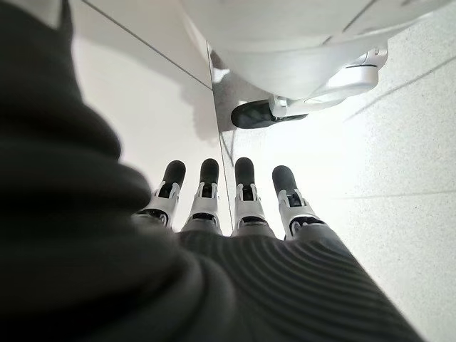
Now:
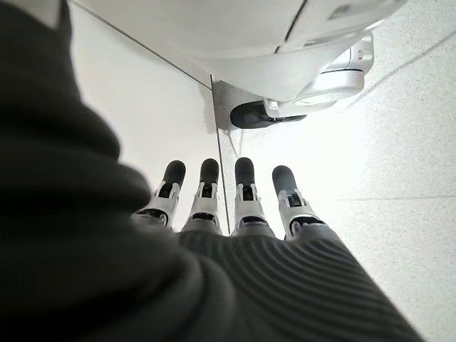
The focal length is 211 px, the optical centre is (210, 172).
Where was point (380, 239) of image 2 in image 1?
[384, 237]
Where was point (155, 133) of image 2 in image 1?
[159, 134]
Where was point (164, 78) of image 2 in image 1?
[166, 77]
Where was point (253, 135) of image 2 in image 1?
[254, 134]
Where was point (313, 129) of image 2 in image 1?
[314, 127]
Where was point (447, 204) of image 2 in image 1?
[450, 199]
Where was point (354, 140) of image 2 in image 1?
[356, 138]
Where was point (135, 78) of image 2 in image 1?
[138, 76]
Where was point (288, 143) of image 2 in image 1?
[289, 142]
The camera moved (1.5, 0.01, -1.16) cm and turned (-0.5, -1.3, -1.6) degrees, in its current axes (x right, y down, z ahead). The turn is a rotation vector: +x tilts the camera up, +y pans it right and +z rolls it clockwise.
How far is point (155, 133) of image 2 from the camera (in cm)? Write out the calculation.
In image 1: (159, 134)
Lens distortion: small
Corrected for the turn = (159, 134) rotated by (0.5, 1.3, 1.6) degrees = (165, 131)
Parallax in x = 165 - 155 = 10 px
Pixels from centre = 165 - 210 = -45 px
Depth = (focal length * move right - pixels from centre * move ahead) / parallax = (211 * 1.5 - (-45) * (-1.16)) / 10 = (316.5 - 52.2) / 10 = 264.3 / 10 = 26.4 cm
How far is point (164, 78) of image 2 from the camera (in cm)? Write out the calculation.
In image 1: (166, 77)
Lens distortion: small
Corrected for the turn = (166, 77) rotated by (0.5, 1.3, 1.6) degrees = (173, 74)
Parallax in x = 173 - 164 = 9 px, too small to triangulate
Estimated depth ≈ 29.9 cm
